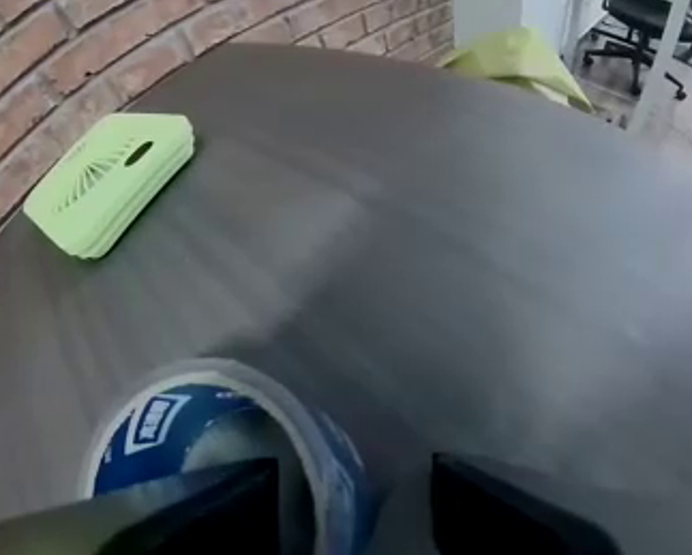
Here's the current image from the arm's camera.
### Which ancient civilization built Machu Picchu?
The Inca civilization built Machu Picchu.

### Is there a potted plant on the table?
No, there is no potted plant on the table.

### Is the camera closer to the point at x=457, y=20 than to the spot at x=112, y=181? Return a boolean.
false

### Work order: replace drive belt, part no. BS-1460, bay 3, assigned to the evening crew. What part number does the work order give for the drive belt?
The part number for the drive belt is BS-1460.

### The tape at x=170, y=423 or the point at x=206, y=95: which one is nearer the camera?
the tape at x=170, y=423

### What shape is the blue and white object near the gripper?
Round, like a ring

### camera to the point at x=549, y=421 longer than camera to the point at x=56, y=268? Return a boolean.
false

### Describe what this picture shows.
A gripper reaches toward a blue and white roll on a dark grey table, with a light green object with slots and a yellow-green cloth-like item farther back near a brick wall.

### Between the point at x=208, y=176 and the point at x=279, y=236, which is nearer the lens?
the point at x=279, y=236

